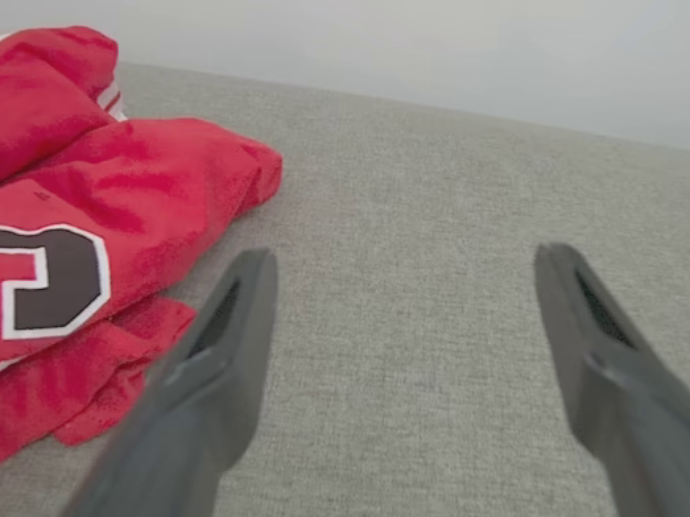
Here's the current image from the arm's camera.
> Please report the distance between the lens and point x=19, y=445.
218 mm.
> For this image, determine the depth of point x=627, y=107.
558 mm.
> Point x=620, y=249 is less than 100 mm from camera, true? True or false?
False.
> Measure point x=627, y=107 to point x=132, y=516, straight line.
582 mm.
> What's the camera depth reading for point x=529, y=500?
218 mm.
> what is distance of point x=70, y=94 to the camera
281 mm.
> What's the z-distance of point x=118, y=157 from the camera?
269 mm.
